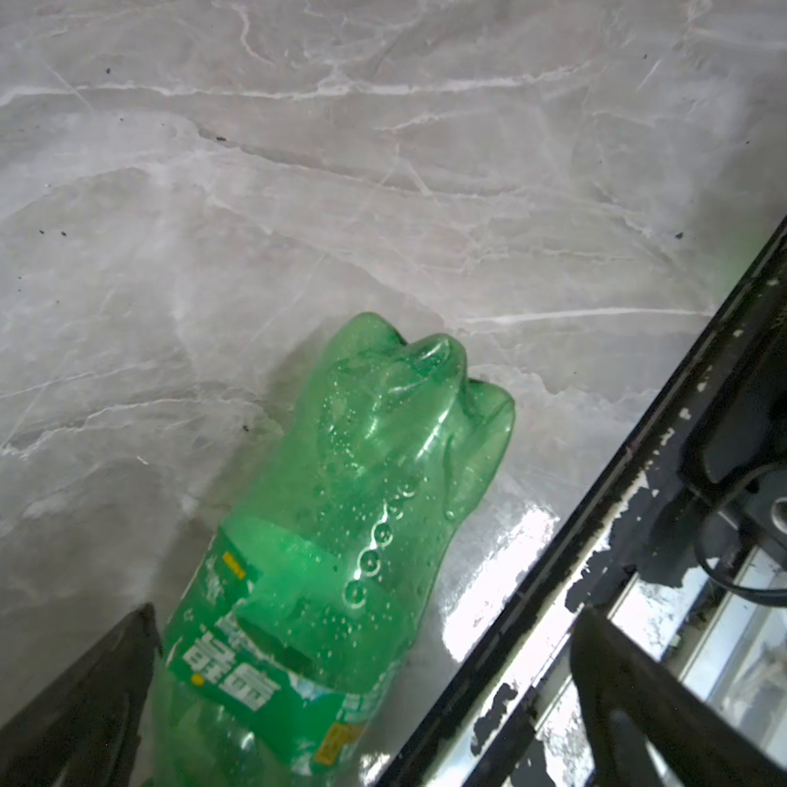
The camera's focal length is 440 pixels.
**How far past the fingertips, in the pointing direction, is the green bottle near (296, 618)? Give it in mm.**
5

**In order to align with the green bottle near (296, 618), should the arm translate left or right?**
left

